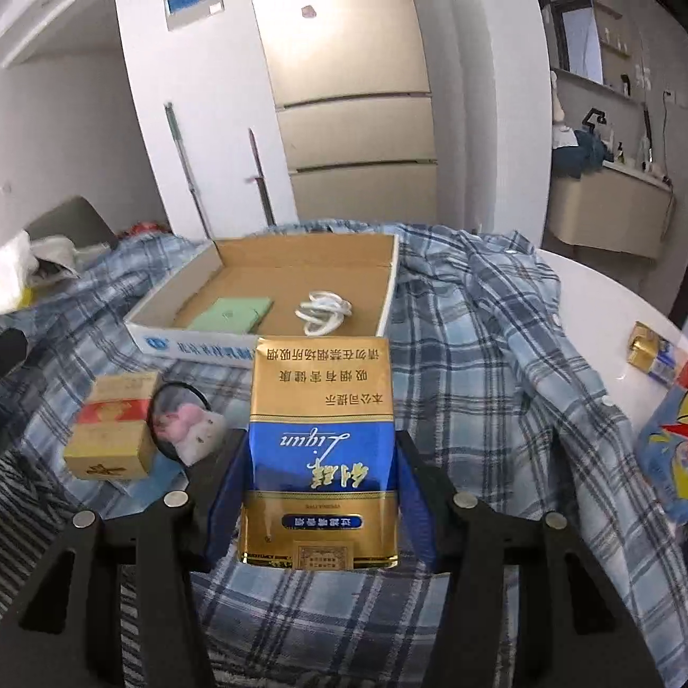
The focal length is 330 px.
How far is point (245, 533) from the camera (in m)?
0.097
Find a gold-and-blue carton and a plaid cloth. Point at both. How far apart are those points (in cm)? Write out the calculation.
Gold-and-blue carton: pixel (318, 507), depth ≈ 9.8 cm
Plaid cloth: pixel (495, 397), depth ≈ 20.3 cm
Offset across the image ≈ 12.7 cm
Depth offset = 20.3 − 9.8 = 10.5 cm
Distance = √(offset across the image² + depth offset²) = √(12.7² + 10.5²) = 16.5 cm
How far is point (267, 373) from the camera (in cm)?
11.4
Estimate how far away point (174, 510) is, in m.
0.069
